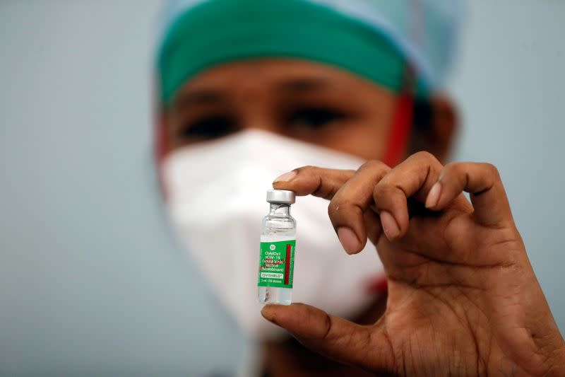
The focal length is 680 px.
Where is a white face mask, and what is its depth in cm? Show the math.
Location: (239, 213)
Endpoints: (175, 151), (357, 310)
Span in pixels = √((357 - 175)² + (310 - 151)²) = 242 px
Physical span ≈ 14.9 cm
Depth = focal length × physical span / span in pixels = 680 × 14.9 / 242 = 41.9 cm
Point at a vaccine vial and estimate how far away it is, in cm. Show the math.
Location: (277, 249)
Endpoints: (274, 303), (281, 189)
Span in pixels = √((281 - 274)² + (303 - 189)²) = 114 px
Physical span ≈ 5.1 cm
Depth = focal length × physical span / span in pixels = 680 × 5.1 / 114 = 30.4 cm
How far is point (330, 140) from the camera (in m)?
0.425
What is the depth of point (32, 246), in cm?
49.1
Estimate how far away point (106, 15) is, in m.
0.490
